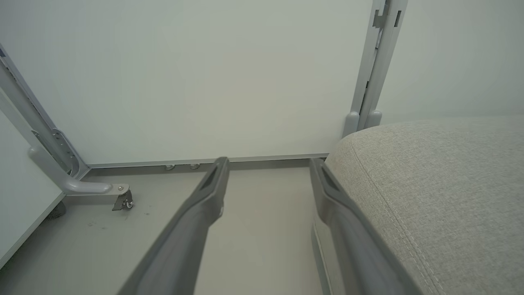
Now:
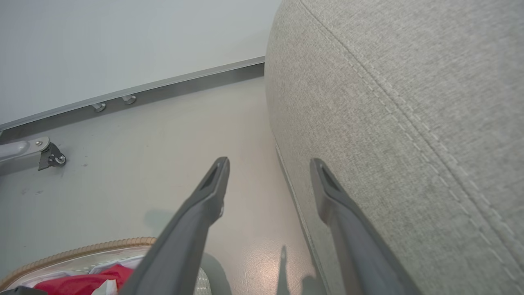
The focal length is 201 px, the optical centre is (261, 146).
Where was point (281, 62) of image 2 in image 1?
hidden
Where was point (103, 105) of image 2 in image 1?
[173, 165]
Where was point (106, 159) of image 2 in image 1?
[165, 213]
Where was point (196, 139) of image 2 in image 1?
[243, 213]
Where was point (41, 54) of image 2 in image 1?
[150, 126]
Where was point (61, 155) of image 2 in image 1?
[131, 201]
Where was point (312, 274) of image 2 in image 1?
out of view
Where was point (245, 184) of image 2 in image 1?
[281, 266]
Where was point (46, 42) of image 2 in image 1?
[158, 120]
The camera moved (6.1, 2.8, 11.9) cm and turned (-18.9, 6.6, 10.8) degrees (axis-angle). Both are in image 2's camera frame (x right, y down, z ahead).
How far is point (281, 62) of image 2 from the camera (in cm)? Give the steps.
Same point in image 1: hidden, so can't triangulate
Estimated depth ≈ 22.2 cm
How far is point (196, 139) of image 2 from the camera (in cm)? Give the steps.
Same point in image 1: (243, 213)
Lens distortion: small
Without the rotation = (243, 213) rotated by (18.9, -6.6, -10.8) degrees = (227, 149)
Shift in x = 227 − 196 = 31 px
Pixels from centre = 227 − 261 = -34 px
Depth = (focal length × move right − pixels from centre × move ahead) / shift = (201 × 6.1 − (-34) × 11.9) / 31 = (1226.1 − (-404.6)) / 31 = 1630.7 / 31 = 52.6 cm
